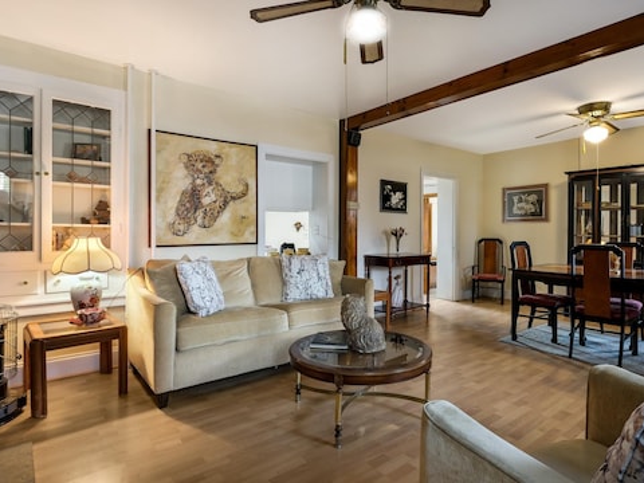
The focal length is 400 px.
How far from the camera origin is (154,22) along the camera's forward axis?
9.10 feet

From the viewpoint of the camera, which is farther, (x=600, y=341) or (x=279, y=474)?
(x=600, y=341)

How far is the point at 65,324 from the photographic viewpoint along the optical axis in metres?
2.92

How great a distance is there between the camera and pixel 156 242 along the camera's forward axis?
3.72m

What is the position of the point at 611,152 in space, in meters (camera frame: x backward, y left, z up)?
(-5.21, -3.93, 1.21)

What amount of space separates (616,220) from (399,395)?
13.7 feet

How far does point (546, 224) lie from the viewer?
5.97 meters

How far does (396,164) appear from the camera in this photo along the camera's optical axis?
223 inches

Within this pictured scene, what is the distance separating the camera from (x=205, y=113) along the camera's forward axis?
4.00 meters

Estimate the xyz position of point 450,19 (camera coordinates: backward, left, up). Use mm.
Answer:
(-2557, -838, 1444)

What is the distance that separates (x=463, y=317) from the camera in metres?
5.25

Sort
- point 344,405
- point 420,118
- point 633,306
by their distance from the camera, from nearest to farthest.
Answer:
1. point 344,405
2. point 633,306
3. point 420,118

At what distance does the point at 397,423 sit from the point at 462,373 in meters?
1.05

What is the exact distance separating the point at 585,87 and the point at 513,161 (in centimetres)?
285

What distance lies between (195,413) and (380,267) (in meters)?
3.32

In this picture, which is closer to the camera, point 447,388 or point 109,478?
point 109,478

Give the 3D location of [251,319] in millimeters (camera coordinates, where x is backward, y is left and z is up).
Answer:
(-3036, 522, -590)

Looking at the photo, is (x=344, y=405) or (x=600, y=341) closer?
(x=344, y=405)

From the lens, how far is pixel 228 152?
412 cm

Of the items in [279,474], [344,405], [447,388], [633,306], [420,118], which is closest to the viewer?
[279,474]

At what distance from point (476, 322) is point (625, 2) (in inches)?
142

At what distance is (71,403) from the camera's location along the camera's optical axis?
9.02 feet

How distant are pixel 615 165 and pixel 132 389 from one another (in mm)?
6094
